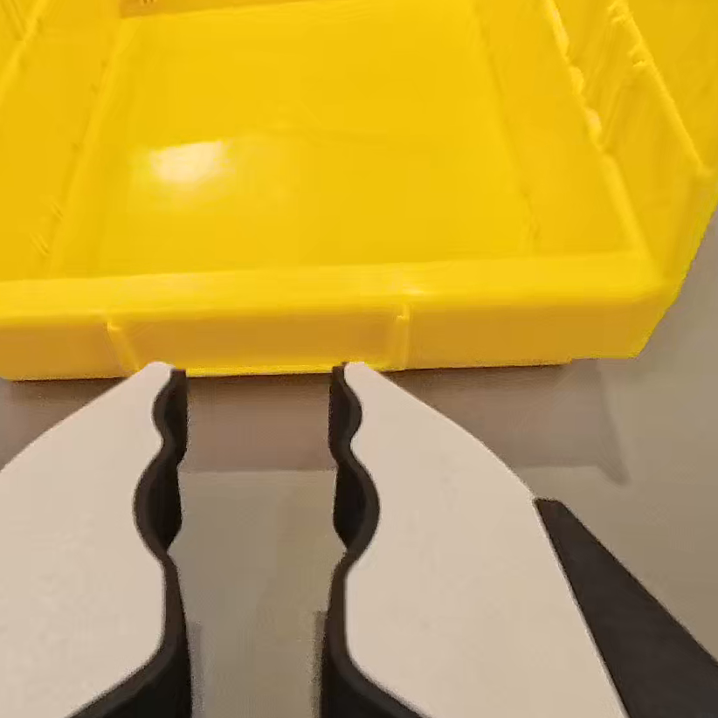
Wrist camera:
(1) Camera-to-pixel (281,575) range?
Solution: I'd estimate 18.5cm.
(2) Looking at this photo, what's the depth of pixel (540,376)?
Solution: 23.1cm, roughly.
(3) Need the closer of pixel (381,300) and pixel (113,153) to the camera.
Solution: Pixel (381,300), it seems.
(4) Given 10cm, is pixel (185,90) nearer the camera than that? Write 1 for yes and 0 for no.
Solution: 0
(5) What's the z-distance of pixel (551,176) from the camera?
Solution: Roughly 25.7cm from the viewpoint.
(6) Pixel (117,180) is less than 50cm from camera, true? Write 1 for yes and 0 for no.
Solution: 1
